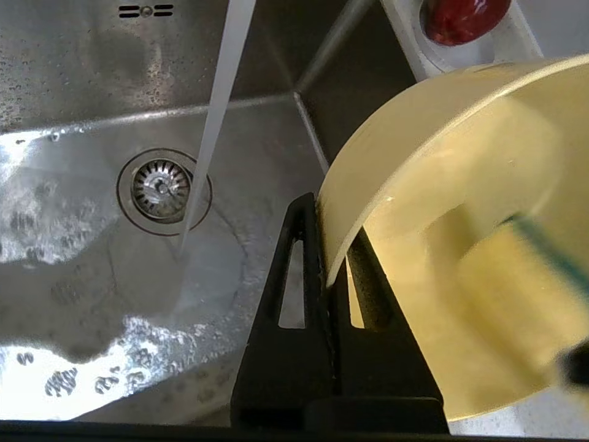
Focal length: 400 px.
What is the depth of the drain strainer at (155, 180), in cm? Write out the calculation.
Real size ≈ 11.0 cm
Opposite edges: (142, 229), (165, 149)
Size in the image = √((165 - 142)² + (229 - 149)²) = 83 px
Depth = focal length × real size / size in the image = 400 × 11.0 / 83 = 53.0 cm
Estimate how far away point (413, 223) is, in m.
0.170
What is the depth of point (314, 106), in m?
0.578
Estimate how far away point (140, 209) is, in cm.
49.1
